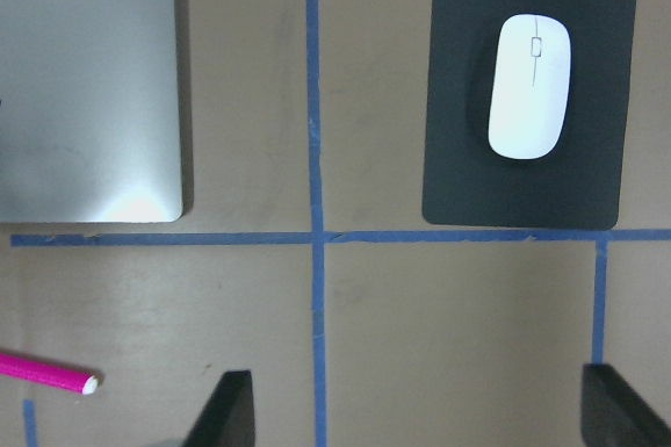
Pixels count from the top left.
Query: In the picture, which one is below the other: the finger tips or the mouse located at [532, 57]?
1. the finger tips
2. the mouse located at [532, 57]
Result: 1. the finger tips
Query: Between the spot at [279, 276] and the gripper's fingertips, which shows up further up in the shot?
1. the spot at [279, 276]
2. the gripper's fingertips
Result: 1. the spot at [279, 276]
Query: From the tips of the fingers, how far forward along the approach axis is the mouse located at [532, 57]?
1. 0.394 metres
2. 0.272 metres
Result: 2. 0.272 metres
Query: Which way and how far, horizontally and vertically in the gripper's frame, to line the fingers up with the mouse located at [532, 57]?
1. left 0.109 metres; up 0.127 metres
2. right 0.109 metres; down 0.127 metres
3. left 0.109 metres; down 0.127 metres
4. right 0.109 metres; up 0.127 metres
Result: 4. right 0.109 metres; up 0.127 metres
